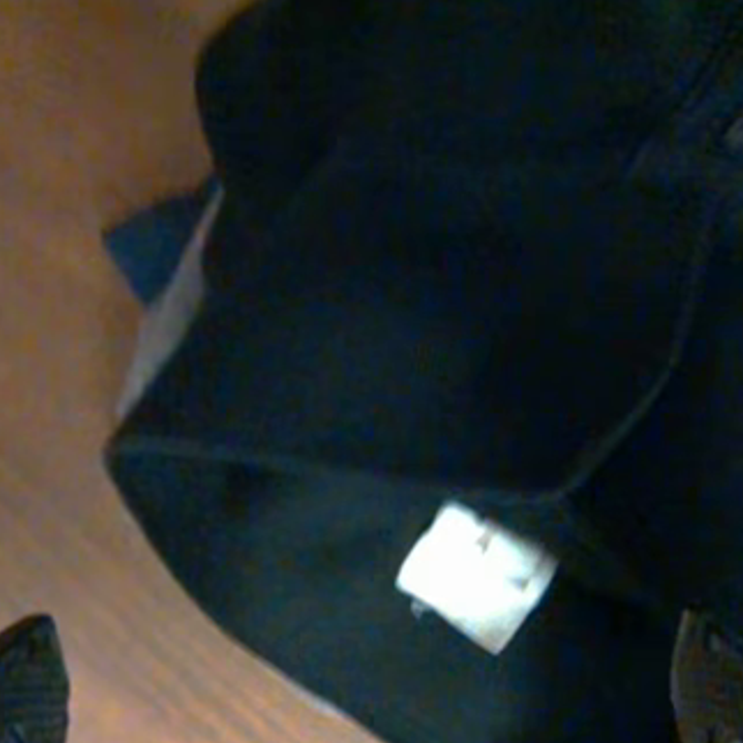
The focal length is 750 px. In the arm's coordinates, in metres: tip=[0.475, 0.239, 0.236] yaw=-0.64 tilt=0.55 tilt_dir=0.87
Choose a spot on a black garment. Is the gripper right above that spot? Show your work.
Black garment: at (658, 259)
Going straight down, the gripper lands at: (350, 510)
Gap right in the image ≈ 0.078 m
Gap up in the image ≈ 0.077 m
Image right, in the arm's axes = (cos(yaw), sin(yaw)) = (cos(-0.64), sin(-0.64)) = (0.802, -0.597)
Image up, in the arm's axes = (-sin(yaw), cos(yaw)) = (0.597, 0.802)
Move = gap right * image right + gap up * image up = 0.078 * (0.802, -0.597) + 0.077 * (0.597, 0.802) = (0.109, 0.015) m
Goal = tip + move = (0.475, 0.239) + (0.109, 0.015) = (0.584, 0.254) m
Distance to move = sqrt(0.109^2 + 0.015^2) = 0.110 m
Lined up (within 0.02 m)? 0.110 >= 0.02, so no
